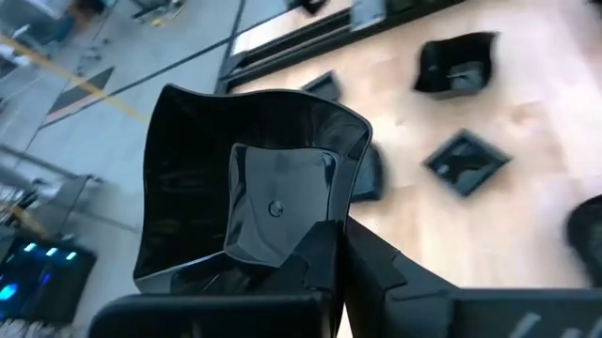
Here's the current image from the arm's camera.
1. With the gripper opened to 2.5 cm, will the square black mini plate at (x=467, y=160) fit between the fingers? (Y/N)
N
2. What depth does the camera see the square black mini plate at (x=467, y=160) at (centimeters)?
about 32.8 cm
